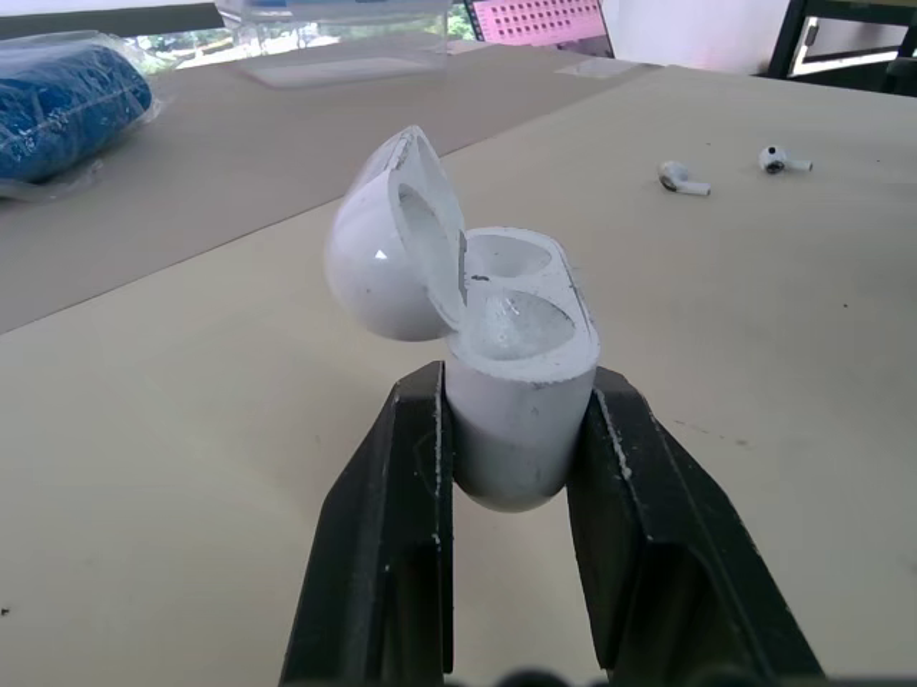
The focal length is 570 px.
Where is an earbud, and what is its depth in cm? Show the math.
Location: (674, 172)
Edge pixels: (658, 172), (710, 185)
Apparent span = √((710 − 658)² + (185 − 172)²) = 54 px
Actual span ≈ 2.8 cm
Distance = focal length × actual span ÷ apparent span = 570 × 2.8 ÷ 54 = 29.6 cm
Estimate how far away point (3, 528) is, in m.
0.12
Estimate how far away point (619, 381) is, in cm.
8.1
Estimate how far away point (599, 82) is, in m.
0.52
